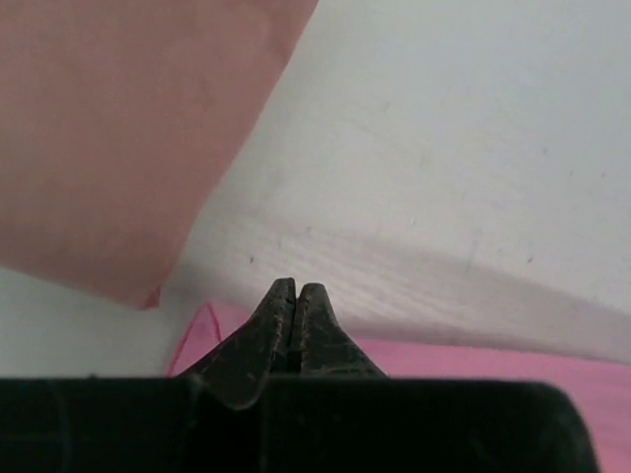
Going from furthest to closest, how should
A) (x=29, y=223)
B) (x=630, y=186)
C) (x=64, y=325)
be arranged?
(x=630, y=186) → (x=64, y=325) → (x=29, y=223)

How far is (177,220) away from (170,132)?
0.036m

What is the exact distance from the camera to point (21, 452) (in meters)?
0.032

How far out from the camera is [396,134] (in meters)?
0.264

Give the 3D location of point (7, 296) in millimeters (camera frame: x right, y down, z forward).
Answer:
(-135, 26, 223)

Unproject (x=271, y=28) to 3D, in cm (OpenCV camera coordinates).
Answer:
(-1.9, -9.0, 21.9)

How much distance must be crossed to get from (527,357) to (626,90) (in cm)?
16.5

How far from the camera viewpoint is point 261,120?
0.252 meters

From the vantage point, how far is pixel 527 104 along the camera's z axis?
279 millimetres

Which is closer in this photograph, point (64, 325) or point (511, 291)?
point (64, 325)

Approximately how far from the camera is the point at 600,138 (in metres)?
0.285

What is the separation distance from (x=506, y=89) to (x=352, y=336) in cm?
15.8

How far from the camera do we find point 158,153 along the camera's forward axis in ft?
0.663

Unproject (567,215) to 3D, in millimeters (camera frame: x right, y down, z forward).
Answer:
(137, -11, 276)

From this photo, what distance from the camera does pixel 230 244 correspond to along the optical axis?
0.797 feet

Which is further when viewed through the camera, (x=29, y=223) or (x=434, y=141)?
(x=434, y=141)

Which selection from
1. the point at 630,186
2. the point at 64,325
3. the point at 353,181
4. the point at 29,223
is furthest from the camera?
the point at 630,186

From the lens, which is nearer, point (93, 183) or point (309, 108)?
point (93, 183)

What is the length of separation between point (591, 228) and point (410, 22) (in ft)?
0.490

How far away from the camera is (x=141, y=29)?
19.7 cm

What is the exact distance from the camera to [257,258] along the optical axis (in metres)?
0.244

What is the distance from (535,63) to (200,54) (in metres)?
0.187

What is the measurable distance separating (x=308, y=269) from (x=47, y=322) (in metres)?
0.119
